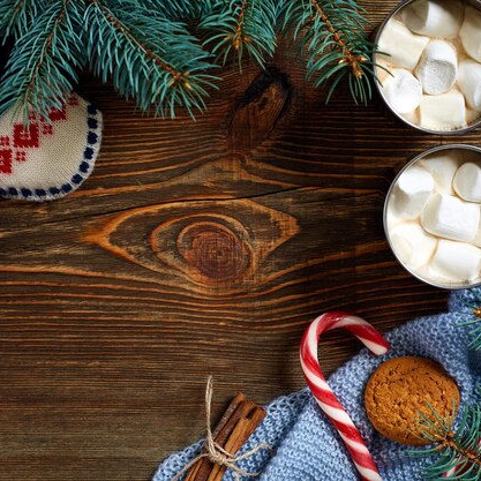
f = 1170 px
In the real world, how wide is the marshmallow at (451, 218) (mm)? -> Approx. 24mm.
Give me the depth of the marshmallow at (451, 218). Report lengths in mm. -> Approx. 669mm.
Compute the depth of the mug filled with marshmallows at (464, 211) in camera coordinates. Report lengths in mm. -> Approx. 673mm.
